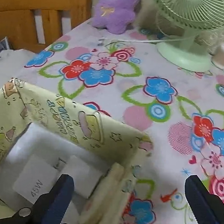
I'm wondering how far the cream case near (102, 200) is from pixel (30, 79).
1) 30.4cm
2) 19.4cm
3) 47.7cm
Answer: 1
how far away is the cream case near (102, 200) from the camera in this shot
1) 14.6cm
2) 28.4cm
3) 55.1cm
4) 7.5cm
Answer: 1
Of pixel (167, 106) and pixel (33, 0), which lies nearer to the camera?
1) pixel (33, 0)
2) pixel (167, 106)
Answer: 2
